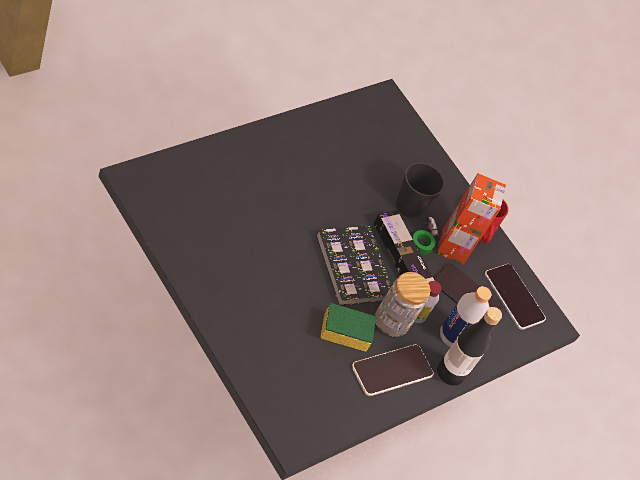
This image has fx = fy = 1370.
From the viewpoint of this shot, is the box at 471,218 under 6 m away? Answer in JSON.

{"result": true}

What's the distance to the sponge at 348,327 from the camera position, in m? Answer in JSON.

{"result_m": 2.70}

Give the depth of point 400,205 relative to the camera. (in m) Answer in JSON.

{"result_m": 2.95}

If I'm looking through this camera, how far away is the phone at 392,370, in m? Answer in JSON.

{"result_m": 2.72}

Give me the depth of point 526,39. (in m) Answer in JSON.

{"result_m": 4.39}

